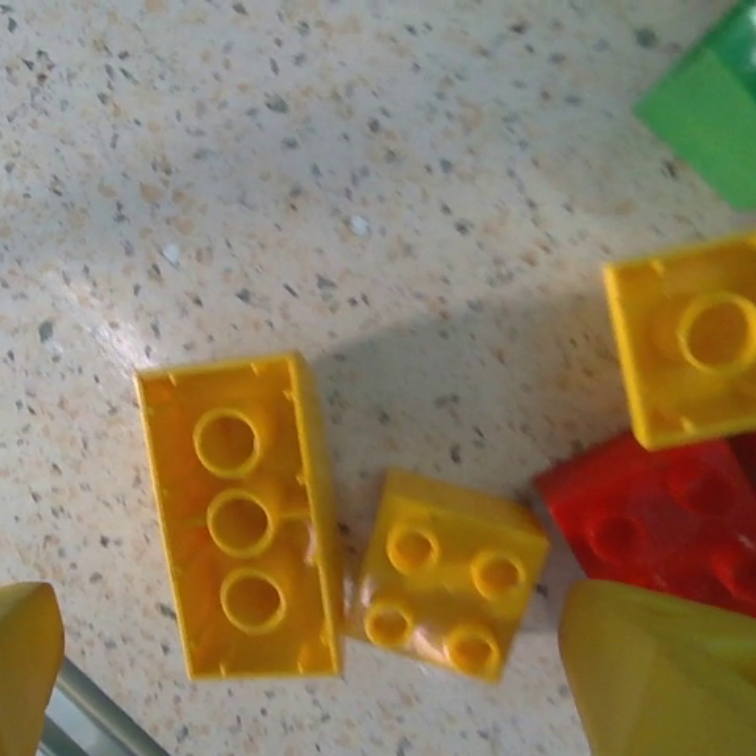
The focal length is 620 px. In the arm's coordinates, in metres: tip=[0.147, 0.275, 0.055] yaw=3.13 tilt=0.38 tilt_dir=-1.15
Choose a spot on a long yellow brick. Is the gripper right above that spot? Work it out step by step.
Long yellow brick: at (244, 515)
Where the gripper would land: (331, 546)
Offset right in the picture ~ -0.017 m
Offset up in the picture ~ 0.006 m
Picture right, in the arm's axes = (cos(yaw), sin(yaw)) = (cos(3.13), sin(3.13)) = (-1.000, 0.012)
Picture up, in the arm's axes = (-sin(yaw), cos(yaw)) = (-0.012, -1.000)
Move = offset right * picture right + offset up * picture up = -0.017 * (-1.000, 0.012) + 0.006 * (-0.012, -1.000) = (0.017, -0.006) m
New position = tip + move = (0.147, 0.275) + (0.017, -0.006) = (0.164, 0.269) m
Distance to move = sqrt(0.017**2 + (-0.006)**2) = 0.018 m
Lined up (within 0.02 m)? 0.018 < 0.02, so yes
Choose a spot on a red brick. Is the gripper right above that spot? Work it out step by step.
Red brick: at (668, 528)
Where the gripper would land: (331, 546)
Offset right in the picture ~ 0.060 m
Offset up in the picture ~ 0.008 m
Picture right, in the arm's axes = (cos(yaw), sin(yaw)) = (cos(3.13), sin(3.13)) = (-1.000, 0.012)
Picture up, in the arm's axes = (-sin(yaw), cos(yaw)) = (-0.012, -1.000)
Move = offset right * picture right + offset up * picture up = 0.060 * (-1.000, 0.012) + 0.008 * (-0.012, -1.000) = (-0.060, -0.007) m
New position = tip + move = (0.147, 0.275) + (-0.060, -0.007) = (0.087, 0.268) m
Distance to move = sqrt((-0.060)**2 + (-0.007)**2) = 0.060 m
Lined up (within 0.02 m)? 0.060 >= 0.02, so no
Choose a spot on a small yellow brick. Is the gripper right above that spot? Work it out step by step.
Small yellow brick: at (448, 575)
Where the gripper would land: (331, 546)
Offset right in the picture ~ 0.022 m
Offset up in the picture ~ -0.004 m
Picture right, in the arm's axes = (cos(yaw), sin(yaw)) = (cos(3.13), sin(3.13)) = (-1.000, 0.012)
Picture up, in the arm's axes = (-sin(yaw), cos(yaw)) = (-0.012, -1.000)
Move = offset right * picture right + offset up * picture up = 0.022 * (-1.000, 0.012) + (-0.004) * (-0.012, -1.000) = (-0.022, 0.004) m
New position = tip + move = (0.147, 0.275) + (-0.022, 0.004) = (0.125, 0.279) m
Distance to move = sqrt((-0.022)**2 + 0.004**2) = 0.022 m
Lined up (within 0.02 m)? 0.022 >= 0.02, so no
